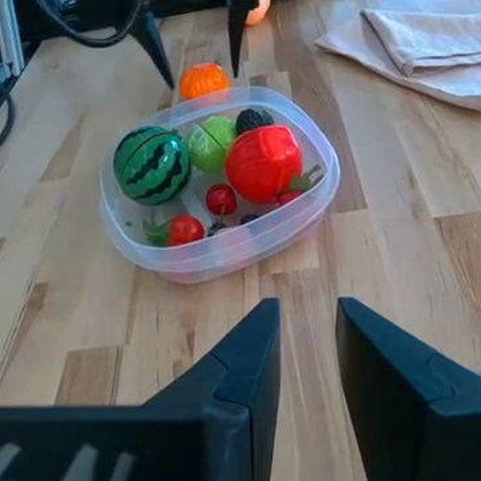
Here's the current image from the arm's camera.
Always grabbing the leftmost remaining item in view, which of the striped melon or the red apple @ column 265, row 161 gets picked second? the red apple
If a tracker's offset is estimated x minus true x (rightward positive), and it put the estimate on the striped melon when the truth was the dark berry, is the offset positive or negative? negative
